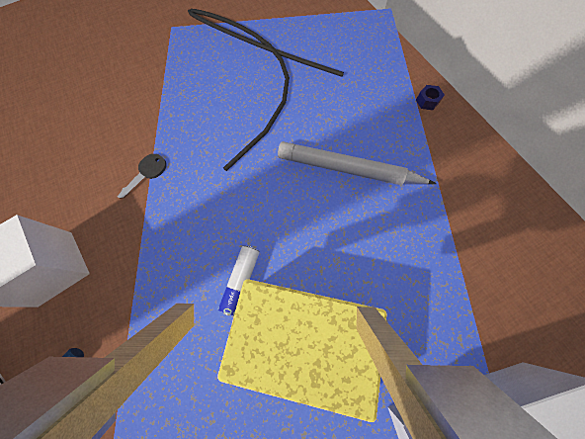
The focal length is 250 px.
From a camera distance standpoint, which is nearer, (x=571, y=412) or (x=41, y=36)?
(x=571, y=412)

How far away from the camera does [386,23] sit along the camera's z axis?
0.28 meters

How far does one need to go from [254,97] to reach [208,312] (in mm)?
207

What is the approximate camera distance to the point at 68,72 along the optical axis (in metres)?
0.28

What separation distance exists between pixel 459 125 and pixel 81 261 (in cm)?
35.0

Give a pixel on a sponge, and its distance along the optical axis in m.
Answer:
(301,350), 0.143 m

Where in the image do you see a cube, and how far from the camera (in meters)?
(26, 263), 0.164 meters

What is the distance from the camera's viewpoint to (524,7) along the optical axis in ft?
1.27

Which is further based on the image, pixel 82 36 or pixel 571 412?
pixel 82 36

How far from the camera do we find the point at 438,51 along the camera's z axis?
0.54 meters

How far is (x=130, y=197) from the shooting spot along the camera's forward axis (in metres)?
0.23

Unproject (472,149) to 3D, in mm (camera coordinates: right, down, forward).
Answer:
(161, -62, 227)

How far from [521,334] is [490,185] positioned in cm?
11.7

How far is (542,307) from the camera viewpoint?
18.1 centimetres

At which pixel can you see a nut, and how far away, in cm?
[430,93], 24.4 cm

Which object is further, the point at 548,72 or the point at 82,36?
the point at 548,72

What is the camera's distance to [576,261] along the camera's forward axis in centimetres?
19.0

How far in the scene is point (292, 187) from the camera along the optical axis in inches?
8.74

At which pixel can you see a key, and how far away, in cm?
[145, 171], 23.1 cm

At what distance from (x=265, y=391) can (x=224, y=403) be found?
0.05 meters

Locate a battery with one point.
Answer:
(237,279)

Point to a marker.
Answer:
[350, 164]

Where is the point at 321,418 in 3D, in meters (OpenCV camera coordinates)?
(0.019, 0.132, 0.164)
